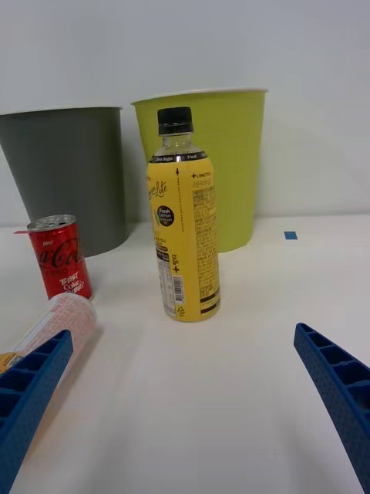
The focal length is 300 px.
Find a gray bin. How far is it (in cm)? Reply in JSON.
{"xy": [80, 164], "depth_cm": 44.8}
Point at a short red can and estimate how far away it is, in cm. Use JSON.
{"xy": [57, 248], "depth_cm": 32.9}
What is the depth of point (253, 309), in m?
0.336
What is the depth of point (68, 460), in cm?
19.9
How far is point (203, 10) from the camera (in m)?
0.478
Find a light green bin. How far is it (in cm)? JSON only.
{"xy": [230, 129], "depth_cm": 39.9}
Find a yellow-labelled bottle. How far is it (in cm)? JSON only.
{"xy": [180, 182], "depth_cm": 25.8}
